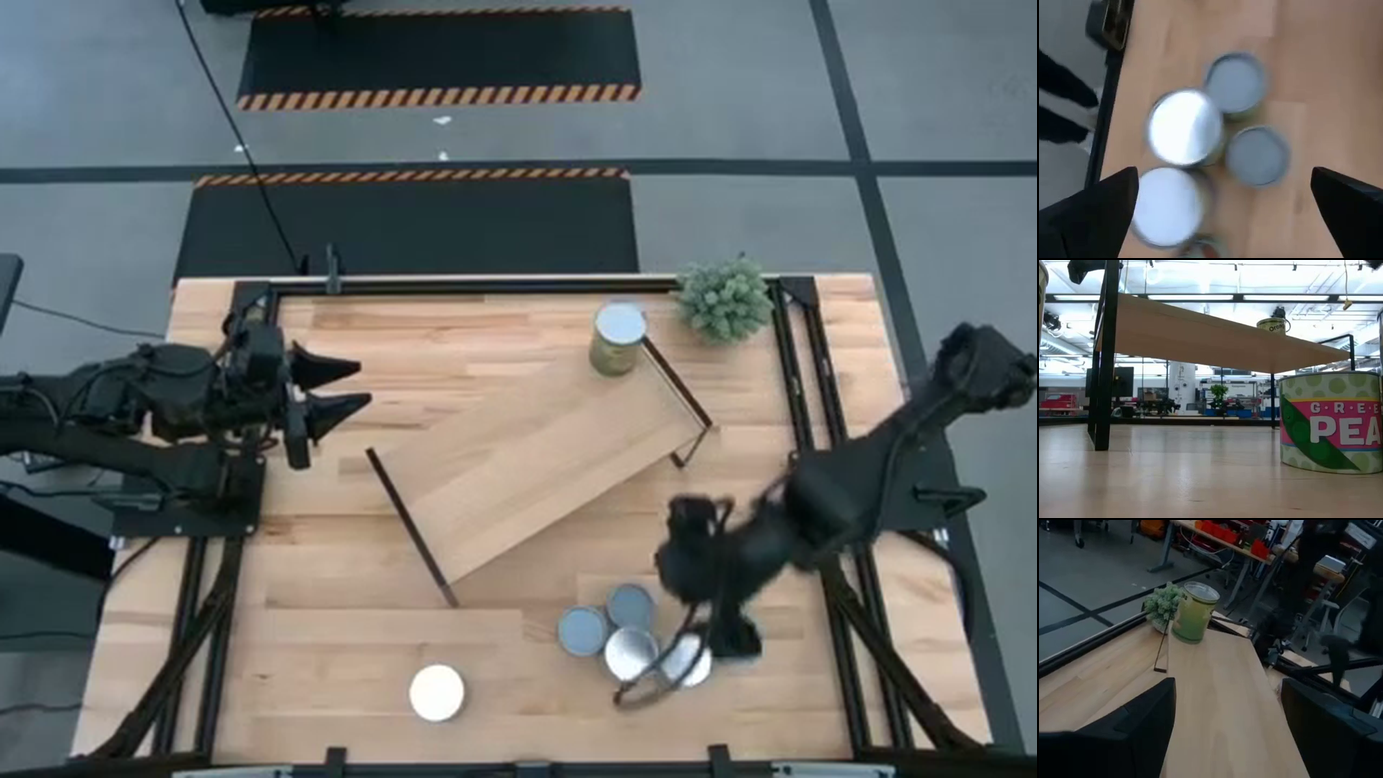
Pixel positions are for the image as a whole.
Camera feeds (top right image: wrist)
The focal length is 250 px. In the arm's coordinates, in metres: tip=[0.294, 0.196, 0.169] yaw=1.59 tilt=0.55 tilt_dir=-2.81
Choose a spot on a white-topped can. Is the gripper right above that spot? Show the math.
White-topped can: pixel (1165, 195)
Where the gripper would land: (1243, 173)
Error right in the picture ~ -0.062 m
Error up in the picture ~ -0.017 m
Picture right, in the arm's axes = (cos(yaw), sin(yaw)) = (cos(1.59), sin(1.59)) = (-0.019, 1.000)
Picture up, in the arm's axes = (-sin(yaw), cos(yaw)) = (-1.000, -0.019)
Move = error right * picture right + error up * picture up = -0.062 * (-0.019, 1.000) + (-0.017) * (-1.000, -0.019) = (0.018, -0.062) m
Goal = tip + move = (0.294, 0.196) + (0.018, -0.062) = (0.312, 0.134) m
Length of the move = sqrt(0.018**2 + (-0.062)**2) = 0.065 m
Lined up (within 0.02 m)? 0.065 >= 0.02, so no
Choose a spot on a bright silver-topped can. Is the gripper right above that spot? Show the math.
Bright silver-topped can: pixel (1185, 126)
Where the gripper would land: (1243, 173)
Error right in the picture ~ -0.047 m
Error up in the picture ~ 0.042 m
Picture right, in the arm's axes = (cos(yaw), sin(yaw)) = (cos(1.59), sin(1.59)) = (-0.019, 1.000)
Picture up, in the arm's axes = (-sin(yaw), cos(yaw)) = (-1.000, -0.019)
Move = error right * picture right + error up * picture up = -0.047 * (-0.019, 1.000) + 0.042 * (-1.000, -0.019) = (-0.041, -0.048) m
Goal = tip + move = (0.294, 0.196) + (-0.041, -0.048) = (0.253, 0.148) m
Length of the move = sqrt((-0.041)**2 + (-0.048)**2) = 0.063 m
Lined up (within 0.02 m)? 0.063 >= 0.02, so no
